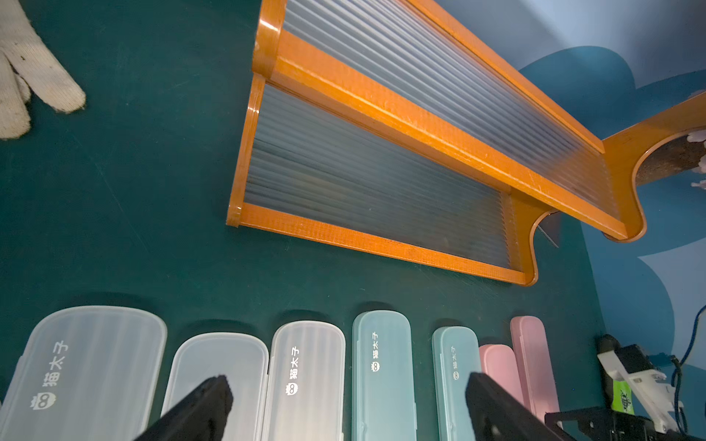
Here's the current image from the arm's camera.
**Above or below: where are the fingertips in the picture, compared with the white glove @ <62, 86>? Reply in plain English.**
In the picture, the fingertips are below the white glove @ <62, 86>.

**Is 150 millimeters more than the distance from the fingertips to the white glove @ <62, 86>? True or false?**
false

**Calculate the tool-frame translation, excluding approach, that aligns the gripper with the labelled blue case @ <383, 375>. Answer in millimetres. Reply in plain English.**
Aligning the claw with the labelled blue case @ <383, 375> in the gripper's own frame takes 38 millimeters right and 157 millimeters down.

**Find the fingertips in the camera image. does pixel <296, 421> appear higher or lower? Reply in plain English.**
Pixel <296, 421> is lower in the camera image.

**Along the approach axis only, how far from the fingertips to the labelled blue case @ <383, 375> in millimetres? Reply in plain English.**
Measured along the approach axis, the fingertips are short of the labelled blue case @ <383, 375> by 114 millimeters.

